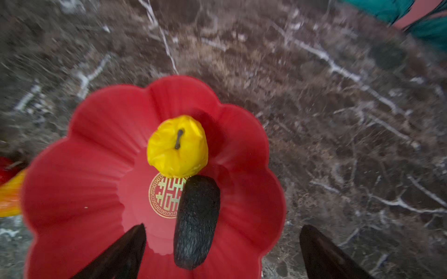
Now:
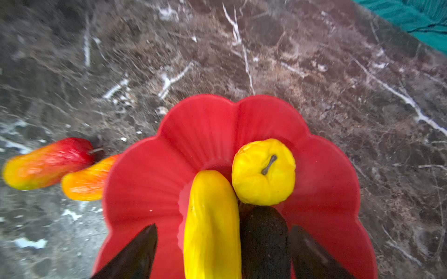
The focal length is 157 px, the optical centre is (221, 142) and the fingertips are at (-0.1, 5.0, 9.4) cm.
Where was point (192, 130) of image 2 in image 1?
[112, 123]
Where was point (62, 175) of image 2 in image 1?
out of view
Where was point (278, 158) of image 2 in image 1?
[185, 131]
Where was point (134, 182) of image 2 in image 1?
[58, 184]
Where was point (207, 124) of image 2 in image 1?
[126, 114]
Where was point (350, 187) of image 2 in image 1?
[261, 143]
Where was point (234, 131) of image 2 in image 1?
[157, 116]
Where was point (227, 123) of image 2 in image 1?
[146, 108]
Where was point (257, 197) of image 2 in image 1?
[168, 171]
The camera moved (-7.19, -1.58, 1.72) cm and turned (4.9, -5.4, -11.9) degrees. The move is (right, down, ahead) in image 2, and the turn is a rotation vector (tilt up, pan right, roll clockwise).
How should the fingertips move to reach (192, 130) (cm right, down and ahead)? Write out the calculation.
Match in image 1: (112, 123)
Lens distortion: small
With the camera's turn undone = (112, 123) rotated by (-4.9, 5.4, 11.9) degrees = (138, 118)
Shift in x = 138 - 192 = -54 px
Pixels from centre = 138 - 221 = -83 px
Depth = (focal length * move right - pixels from centre * move ahead) / shift = (157 * (-7.19) - (-83) * 1.72) / (-54) = (-1128.83 - (-142.76)) / (-54) = -986.07 / (-54) = 18.3 cm
Right of the camera = (x - centre x) * depth / focal length = (192 - 221) * 18.3 / 157 = -3.4 cm
Down from the camera = (y - centre y) * depth / focal length = (130 - 142) * 18.3 / 157 = -1.4 cm
Offset = (right, down, depth) - fingertips = (-3.4, -1.4, 18.3) - (-0.1, 5.0, 9.4) = (-3.3, -6.4, 8.9) cm
Is that point where the fingertips would close? no
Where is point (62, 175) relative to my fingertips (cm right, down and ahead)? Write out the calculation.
Match in image 1: out of view, so can't triangulate
Depth ≈ 16.9 cm
Right of the camera ≈ -17.2 cm
Down from the camera ≈ 3.2 cm
Offset = (right, down, depth) - fingertips = (-17.2, 3.2, 16.9) - (-0.1, 5.0, 9.4) = (-17.1, -1.8, 7.5) cm
Is that point where the fingertips would close? no
